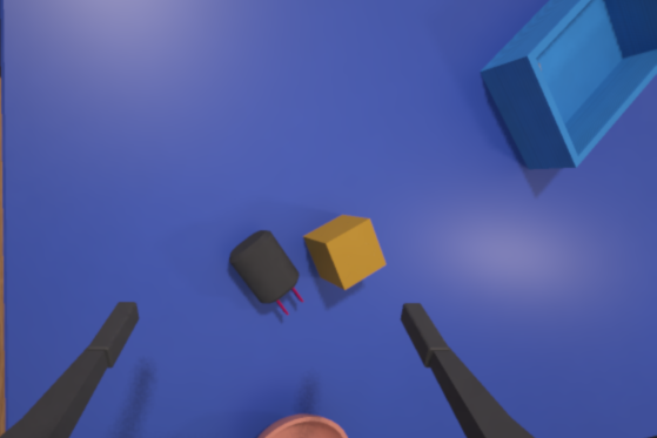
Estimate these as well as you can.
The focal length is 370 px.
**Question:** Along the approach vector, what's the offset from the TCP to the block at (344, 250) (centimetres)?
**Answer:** 8.8 centimetres

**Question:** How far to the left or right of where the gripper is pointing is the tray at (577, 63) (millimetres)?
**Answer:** 260 millimetres right

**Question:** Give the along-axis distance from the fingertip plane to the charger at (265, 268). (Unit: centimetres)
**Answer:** 7.9 centimetres

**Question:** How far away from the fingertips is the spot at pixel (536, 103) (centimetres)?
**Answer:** 26.3 centimetres

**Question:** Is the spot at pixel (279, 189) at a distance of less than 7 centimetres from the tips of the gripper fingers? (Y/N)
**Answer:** N

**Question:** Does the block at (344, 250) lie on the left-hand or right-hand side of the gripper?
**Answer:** right

